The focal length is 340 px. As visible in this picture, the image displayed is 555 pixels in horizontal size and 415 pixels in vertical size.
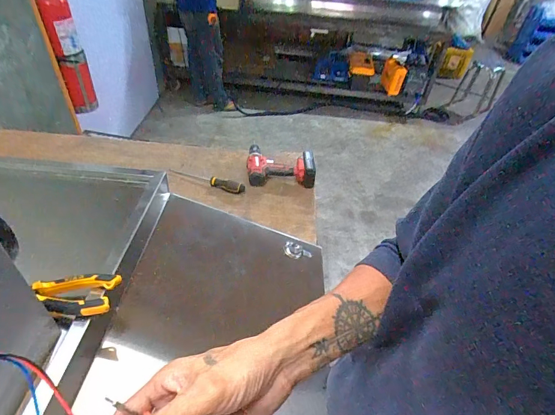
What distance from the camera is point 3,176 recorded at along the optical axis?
603 mm

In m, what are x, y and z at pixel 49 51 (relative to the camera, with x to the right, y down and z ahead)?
(-0.956, -0.656, 1.416)

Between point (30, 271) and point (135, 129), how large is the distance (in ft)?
6.731

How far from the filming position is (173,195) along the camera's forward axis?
632mm

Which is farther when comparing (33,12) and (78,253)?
(33,12)

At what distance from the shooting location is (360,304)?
1.157 ft

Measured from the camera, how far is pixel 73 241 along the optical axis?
643 mm

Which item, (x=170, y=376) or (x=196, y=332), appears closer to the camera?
(x=170, y=376)

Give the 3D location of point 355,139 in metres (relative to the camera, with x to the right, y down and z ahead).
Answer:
(0.613, -0.538, 2.661)

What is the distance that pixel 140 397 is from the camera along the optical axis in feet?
0.862

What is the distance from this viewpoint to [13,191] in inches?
24.07

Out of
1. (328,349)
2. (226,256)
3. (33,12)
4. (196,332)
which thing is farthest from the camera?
(33,12)

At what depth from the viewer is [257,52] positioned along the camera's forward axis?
2521 mm

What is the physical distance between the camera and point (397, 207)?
209.9cm

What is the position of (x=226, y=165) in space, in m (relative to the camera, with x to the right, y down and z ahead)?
(-0.161, -0.133, 1.073)

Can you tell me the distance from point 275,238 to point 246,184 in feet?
1.130

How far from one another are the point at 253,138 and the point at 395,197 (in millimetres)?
1185

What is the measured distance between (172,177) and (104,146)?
0.282 m

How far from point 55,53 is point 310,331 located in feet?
5.656

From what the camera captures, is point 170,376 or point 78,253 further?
point 78,253

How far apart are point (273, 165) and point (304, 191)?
4.90 inches

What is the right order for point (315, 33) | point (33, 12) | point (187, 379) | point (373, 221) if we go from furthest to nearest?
point (315, 33)
point (373, 221)
point (33, 12)
point (187, 379)

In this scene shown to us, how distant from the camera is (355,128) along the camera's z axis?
2787 millimetres
